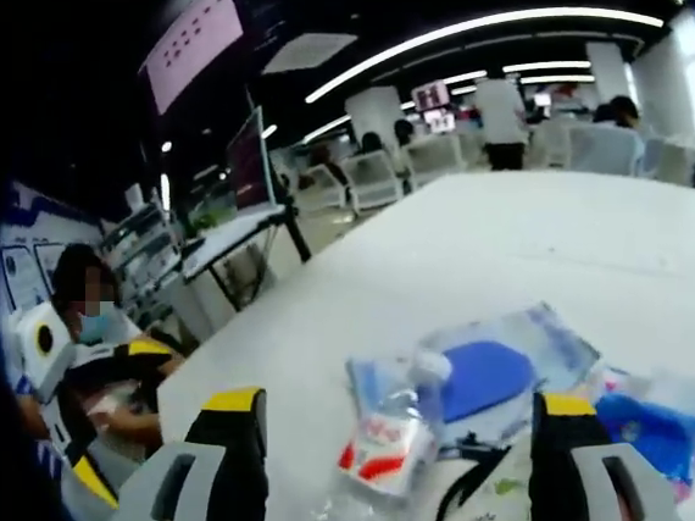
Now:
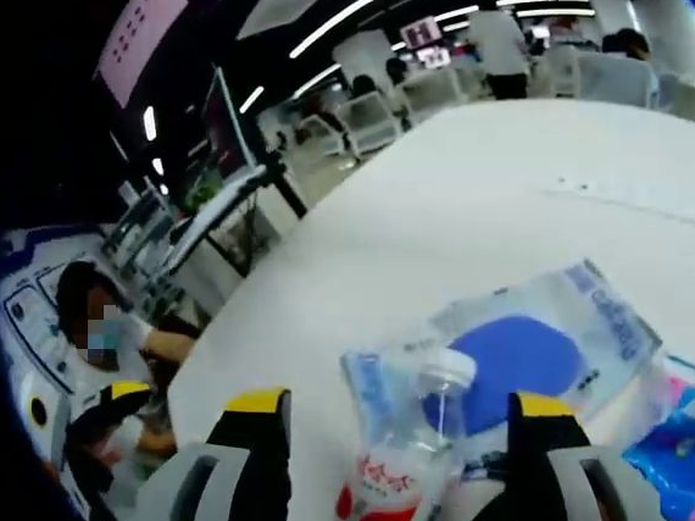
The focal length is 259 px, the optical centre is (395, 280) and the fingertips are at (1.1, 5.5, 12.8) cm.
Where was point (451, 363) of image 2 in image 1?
[439, 364]
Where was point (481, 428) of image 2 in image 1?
[453, 419]
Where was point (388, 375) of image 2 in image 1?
[384, 376]
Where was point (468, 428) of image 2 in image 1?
[445, 418]
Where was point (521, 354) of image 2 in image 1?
[486, 366]
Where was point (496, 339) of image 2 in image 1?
[469, 357]
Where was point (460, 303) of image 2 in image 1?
[441, 330]
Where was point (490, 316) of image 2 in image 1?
[465, 340]
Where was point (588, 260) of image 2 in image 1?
[544, 301]
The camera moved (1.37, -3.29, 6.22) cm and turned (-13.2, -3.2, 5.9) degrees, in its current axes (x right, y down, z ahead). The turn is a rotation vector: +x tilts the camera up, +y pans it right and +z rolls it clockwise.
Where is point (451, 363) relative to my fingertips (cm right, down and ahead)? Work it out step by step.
In image 1: (439, 364)
Lens distortion: small
With the camera's turn undone = (439, 364) rotated by (13.2, 3.2, -5.9) degrees = (457, 297)
Disparity in y = 297 - 363 = -66 px
Pixels from centre = 297 - 280 = 17 px
Depth = (focal length · move down - pixels from centre · move ahead) / disparity = (259 · (-3.29) - 17 · 6.22) / (-66) = (-852.11 - 105.74) / (-66) = -957.85 / (-66) = 14.5 cm
Right of the camera ≈ 3.3 cm
Down from the camera ≈ 4.9 cm
From the fingertips = (right, down, depth) - fingertips = (3.3, 4.9, 14.5) - (1.1, 5.5, 12.8) = (2.2, -0.6, 1.7) cm
Would closing now pinch that exact spot? no
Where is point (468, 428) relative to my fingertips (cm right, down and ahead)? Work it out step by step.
In image 1: (445, 418)
Lens distortion: noticeable, but triangulation still works here
With the camera's turn undone = (445, 418) rotated by (13.2, 3.2, -5.9) degrees = (465, 344)
Disparity in y = 344 - 428 = -84 px
Pixels from centre = 344 - 280 = 64 px
Depth = (focal length · move down - pixels from centre · move ahead) / disparity = (259 · (-3.29) - 64 · 6.22) / (-84) = (-852.11 - 398.08) / (-84) = -1250.19 / (-84) = 14.9 cm
Right of the camera ≈ 5.0 cm
Down from the camera ≈ 10.0 cm
From the fingertips = (right, down, depth) - fingertips = (5.0, 10.0, 14.9) - (1.1, 5.5, 12.8) = (3.9, 4.5, 2.1) cm
Would closing now pinch that exact spot? no
